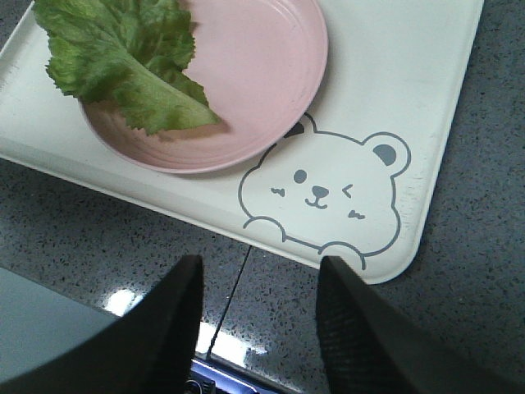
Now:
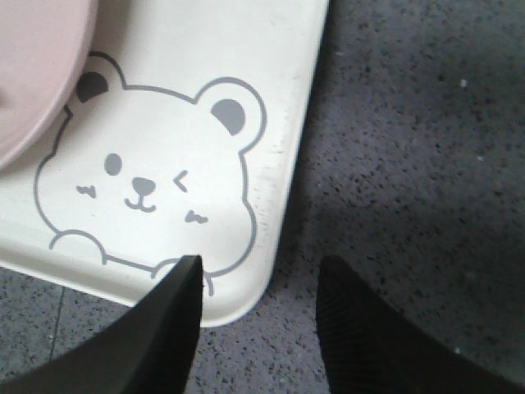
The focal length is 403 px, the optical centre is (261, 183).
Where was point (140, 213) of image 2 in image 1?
[315, 208]
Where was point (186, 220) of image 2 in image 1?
[349, 216]
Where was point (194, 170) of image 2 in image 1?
[358, 184]
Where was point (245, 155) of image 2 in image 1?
[395, 178]
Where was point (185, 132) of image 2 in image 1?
[353, 161]
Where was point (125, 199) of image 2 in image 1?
[305, 199]
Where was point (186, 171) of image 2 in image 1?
[352, 185]
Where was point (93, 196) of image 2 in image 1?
[282, 195]
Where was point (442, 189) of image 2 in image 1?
out of view
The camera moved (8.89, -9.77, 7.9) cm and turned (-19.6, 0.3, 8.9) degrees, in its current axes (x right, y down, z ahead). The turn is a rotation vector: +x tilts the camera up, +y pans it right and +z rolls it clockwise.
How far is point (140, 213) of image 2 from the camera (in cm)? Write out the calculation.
Same point in image 1: (315, 208)
Lens distortion: small
Corrected for the turn = (315, 208) rotated by (19.6, -0.3, -8.9) degrees = (307, 59)
Disparity in x = 307 − 140 = 167 px
Pixels from centre = 307 − 261 = 46 px
Depth = (focal length × move right − pixels from centre × move ahead) / disparity = (403 × 8.89 − 46 × 7.9) / 167 = (3582.67 − 363.4) / 167 = 3219.27 / 167 = 19.3 cm
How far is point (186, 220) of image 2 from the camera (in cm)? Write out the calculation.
Same point in image 1: (349, 216)
Lens distortion: small
Corrected for the turn = (349, 216) rotated by (19.6, -0.3, -8.9) degrees = (343, 62)
Disparity in y = 62 − 220 = -158 px
Pixels from centre = 62 − 183 = -121 px
Depth = (focal length × move down − pixels from centre × move ahead) / disparity = (403 × (-9.77) − (-121) × 7.9) / (-158) = (-3937.31 − (-955.9)) / (-158) = -2981.41 / (-158) = 18.9 cm
